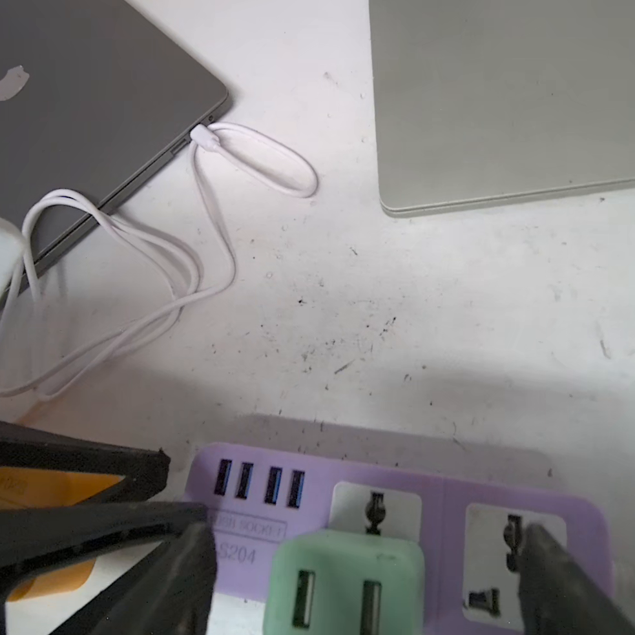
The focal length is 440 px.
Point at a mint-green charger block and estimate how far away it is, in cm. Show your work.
Position in the image: (344, 600)
Edge pixels: (268, 587), (423, 612)
Size in pixels = √((423 - 268)² + (612 - 587)²) = 157 px
Real size ≈ 4.2 cm
Distance = focal length × real size / size in pixels = 440 × 4.2 / 157 = 11.8 cm
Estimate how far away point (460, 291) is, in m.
0.22
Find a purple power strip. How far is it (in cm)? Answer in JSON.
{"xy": [410, 482], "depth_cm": 16.3}
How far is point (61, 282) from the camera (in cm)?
26.2
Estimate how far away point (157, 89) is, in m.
0.30
